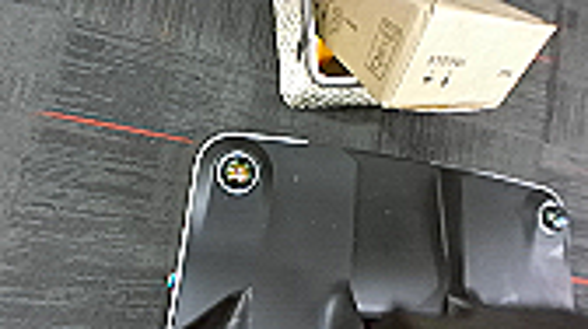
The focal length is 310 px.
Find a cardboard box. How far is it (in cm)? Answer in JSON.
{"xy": [439, 54], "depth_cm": 43.5}
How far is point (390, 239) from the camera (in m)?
0.488
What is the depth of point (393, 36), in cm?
43.3
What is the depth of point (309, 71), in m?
0.555
